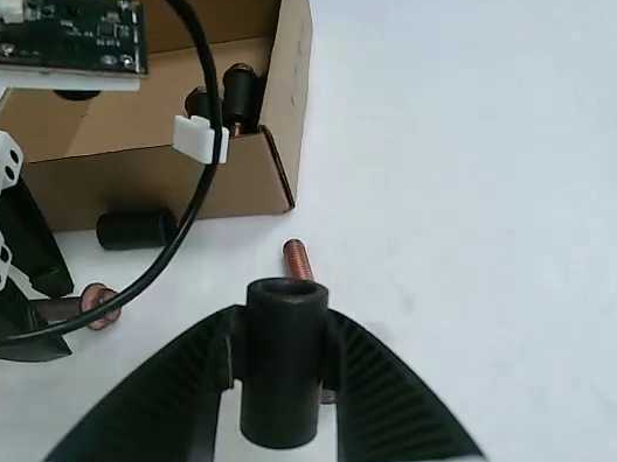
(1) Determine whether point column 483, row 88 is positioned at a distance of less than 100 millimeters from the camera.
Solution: nope
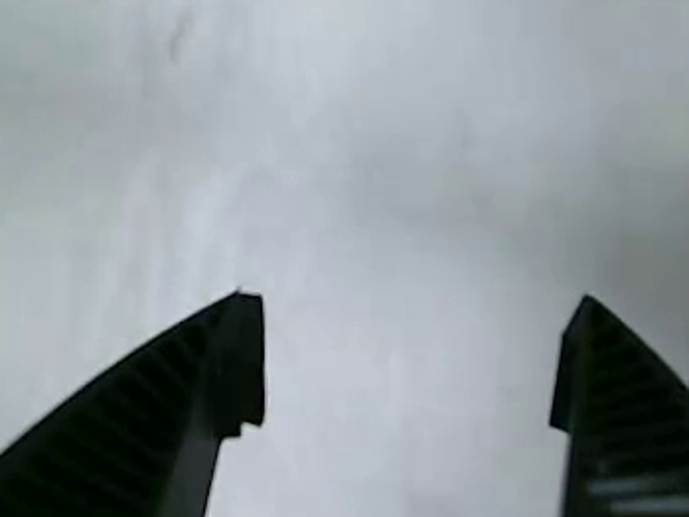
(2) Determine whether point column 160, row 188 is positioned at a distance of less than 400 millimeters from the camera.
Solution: yep
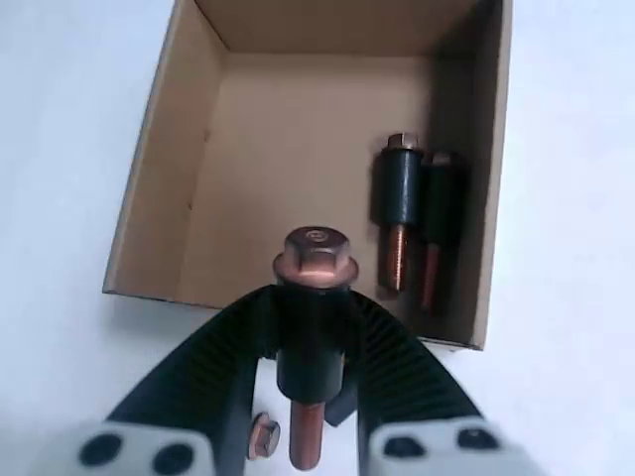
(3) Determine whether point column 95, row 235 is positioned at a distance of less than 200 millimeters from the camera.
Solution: nope
